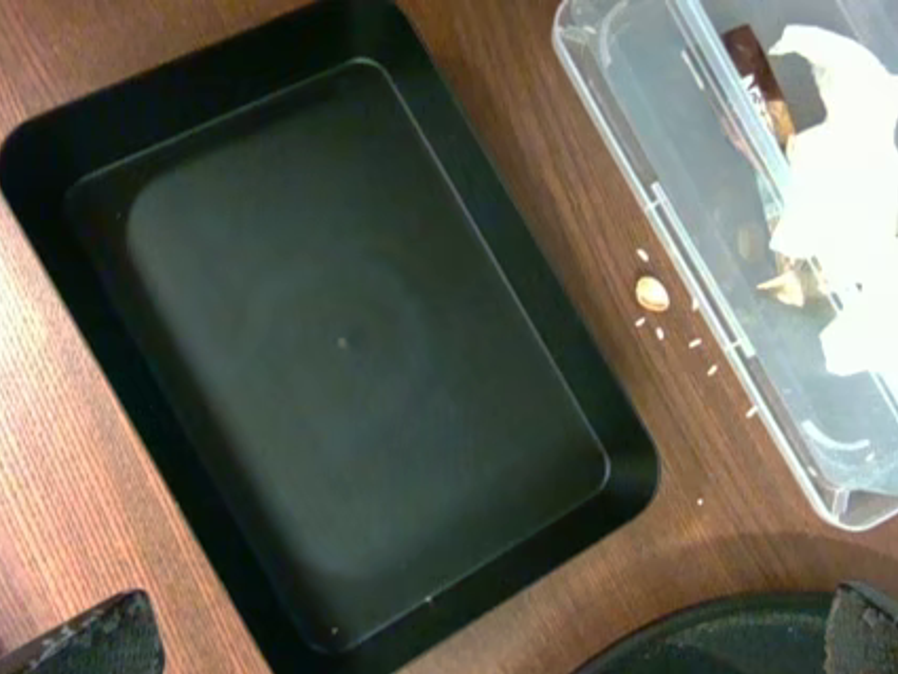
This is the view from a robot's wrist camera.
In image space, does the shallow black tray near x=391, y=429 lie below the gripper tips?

no

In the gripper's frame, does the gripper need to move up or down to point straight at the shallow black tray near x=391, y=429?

down

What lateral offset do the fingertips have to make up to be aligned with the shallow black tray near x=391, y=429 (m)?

left 0.051

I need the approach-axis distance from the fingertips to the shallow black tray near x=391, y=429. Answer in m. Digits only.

0.215

